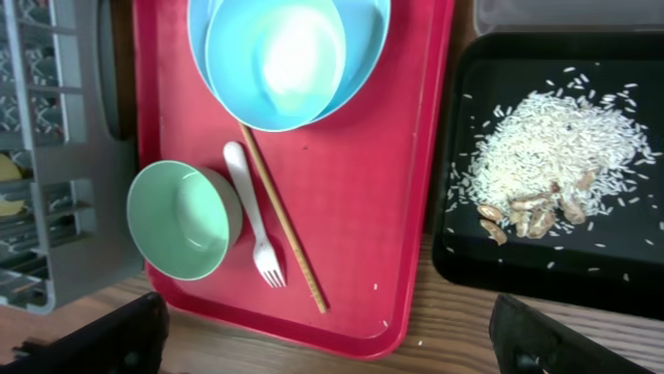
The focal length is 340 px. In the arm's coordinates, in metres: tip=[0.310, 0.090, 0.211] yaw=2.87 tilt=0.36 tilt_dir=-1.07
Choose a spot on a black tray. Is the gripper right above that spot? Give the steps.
Black tray: pixel (508, 63)
Going straight down, the gripper lands at: (391, 184)
Error right in the image ≈ 0.087 m
Error up in the image ≈ 0.099 m
Image right, in the arm's axes = (cos(yaw), sin(yaw)) = (cos(2.87), sin(2.87)) = (-0.963, 0.268)
Image up, in the arm's axes = (-sin(yaw), cos(yaw)) = (-0.268, -0.963)
Move = error right × image right + error up × image up = 0.087 × (-0.963, 0.268) + 0.099 × (-0.268, -0.963) = (-0.110, -0.072) m
Target = tip + move = (0.310, 0.090) + (-0.110, -0.072) = (0.200, 0.018) m
Distance to move = √((-0.110)² + (-0.072)²) = 0.131 m
Lined up (within 0.02 m)? 0.131 ≥ 0.02, so no
